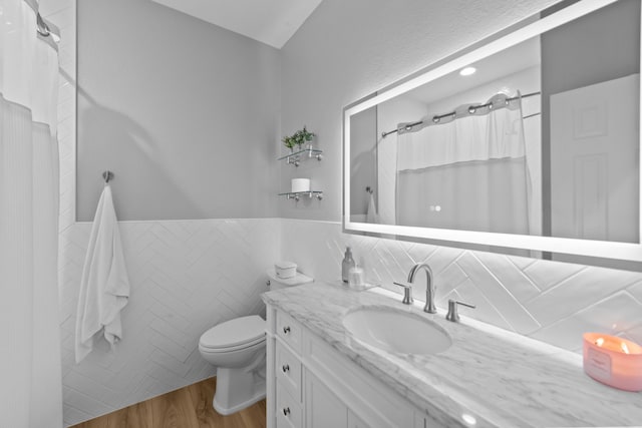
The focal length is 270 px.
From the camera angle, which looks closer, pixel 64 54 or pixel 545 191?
pixel 545 191

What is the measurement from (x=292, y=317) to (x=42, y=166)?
90 centimetres

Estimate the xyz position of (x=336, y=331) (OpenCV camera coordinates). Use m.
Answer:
(0.05, 0.39, 0.89)

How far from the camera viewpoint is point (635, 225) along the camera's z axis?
0.66m

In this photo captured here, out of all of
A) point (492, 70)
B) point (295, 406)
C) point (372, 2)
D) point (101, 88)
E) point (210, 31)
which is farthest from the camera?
point (210, 31)

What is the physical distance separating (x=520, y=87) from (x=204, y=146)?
194cm

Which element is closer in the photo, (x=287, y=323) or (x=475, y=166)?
(x=475, y=166)

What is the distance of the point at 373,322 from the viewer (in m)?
1.10

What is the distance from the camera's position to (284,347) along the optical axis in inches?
46.4

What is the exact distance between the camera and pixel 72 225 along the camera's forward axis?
5.24ft

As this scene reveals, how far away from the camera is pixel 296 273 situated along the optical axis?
2004mm

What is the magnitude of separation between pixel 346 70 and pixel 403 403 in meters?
1.67

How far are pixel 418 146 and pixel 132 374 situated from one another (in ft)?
7.36

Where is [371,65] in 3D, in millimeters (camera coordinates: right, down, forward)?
(277, -813, 1455)

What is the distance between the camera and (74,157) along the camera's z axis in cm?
160

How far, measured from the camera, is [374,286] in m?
1.36

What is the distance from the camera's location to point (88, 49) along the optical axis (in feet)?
5.45

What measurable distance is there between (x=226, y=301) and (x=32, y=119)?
68.3 inches

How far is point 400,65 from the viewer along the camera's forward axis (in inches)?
51.0

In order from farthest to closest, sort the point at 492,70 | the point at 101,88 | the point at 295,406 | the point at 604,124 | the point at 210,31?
the point at 210,31, the point at 101,88, the point at 295,406, the point at 492,70, the point at 604,124

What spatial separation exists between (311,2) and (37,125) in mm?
1877

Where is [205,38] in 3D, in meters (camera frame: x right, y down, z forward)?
(-0.90, -1.36, 2.06)
